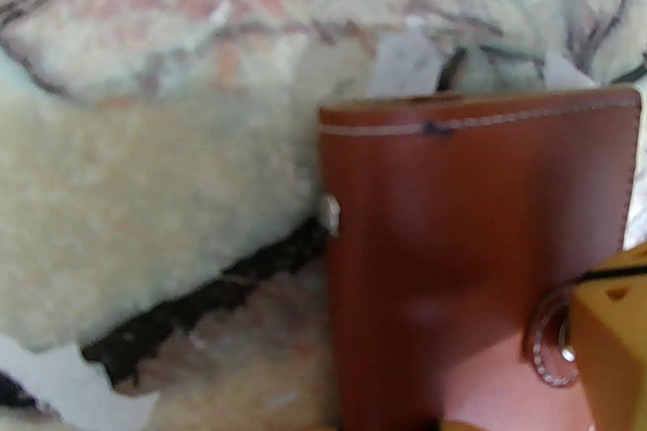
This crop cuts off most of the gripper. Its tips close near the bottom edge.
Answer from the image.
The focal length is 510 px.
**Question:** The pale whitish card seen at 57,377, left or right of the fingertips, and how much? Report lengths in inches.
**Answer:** left: 1.7

